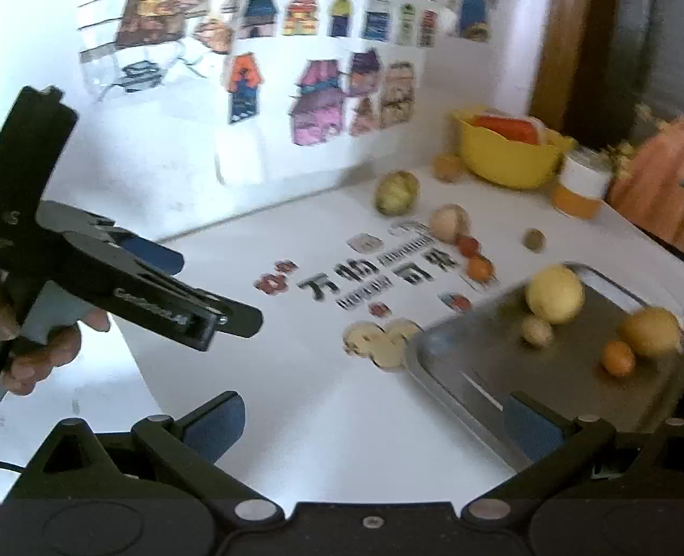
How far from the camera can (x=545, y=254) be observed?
469 millimetres

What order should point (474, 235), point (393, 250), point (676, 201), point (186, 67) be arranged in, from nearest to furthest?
point (186, 67) < point (393, 250) < point (474, 235) < point (676, 201)

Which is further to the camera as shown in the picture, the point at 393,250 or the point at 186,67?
the point at 393,250

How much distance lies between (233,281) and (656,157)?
36.36 inches

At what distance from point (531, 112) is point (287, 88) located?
51.2cm

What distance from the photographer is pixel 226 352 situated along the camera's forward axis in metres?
0.313

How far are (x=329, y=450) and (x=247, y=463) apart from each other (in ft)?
0.184

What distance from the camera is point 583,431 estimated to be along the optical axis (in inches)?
2.90

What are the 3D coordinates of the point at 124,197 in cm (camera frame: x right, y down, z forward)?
(-23.2, -8.6, 37.3)

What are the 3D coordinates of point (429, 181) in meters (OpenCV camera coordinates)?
(0.137, -0.154, 0.612)

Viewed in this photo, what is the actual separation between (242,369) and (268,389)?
28 mm

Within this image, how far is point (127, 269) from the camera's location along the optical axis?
6.28 inches

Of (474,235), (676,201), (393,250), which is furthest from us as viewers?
(676,201)

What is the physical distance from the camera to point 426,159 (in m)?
0.669

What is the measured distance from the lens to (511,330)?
1.151 ft

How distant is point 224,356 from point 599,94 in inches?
36.79

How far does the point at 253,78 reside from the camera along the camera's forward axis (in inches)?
15.63

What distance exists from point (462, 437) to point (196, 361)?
0.698 feet

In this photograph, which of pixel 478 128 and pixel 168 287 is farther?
pixel 478 128

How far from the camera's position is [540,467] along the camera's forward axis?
0.206ft

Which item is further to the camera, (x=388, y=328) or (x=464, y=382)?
(x=388, y=328)

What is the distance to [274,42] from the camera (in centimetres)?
38.3

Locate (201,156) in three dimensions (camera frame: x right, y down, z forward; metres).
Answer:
(-0.158, -0.136, 0.411)
